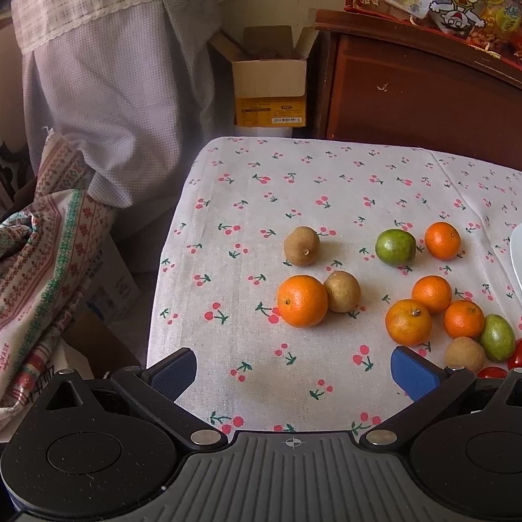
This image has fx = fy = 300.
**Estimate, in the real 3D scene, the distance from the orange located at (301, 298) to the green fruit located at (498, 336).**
Straight line: 14.1cm.

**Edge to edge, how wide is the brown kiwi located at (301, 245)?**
That'd be about 2.5cm.

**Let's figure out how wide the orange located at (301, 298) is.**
Approximately 3.1cm.

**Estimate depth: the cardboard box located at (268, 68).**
40.5cm or so.

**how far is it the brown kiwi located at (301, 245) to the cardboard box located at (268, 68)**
It comes to 38.1cm.

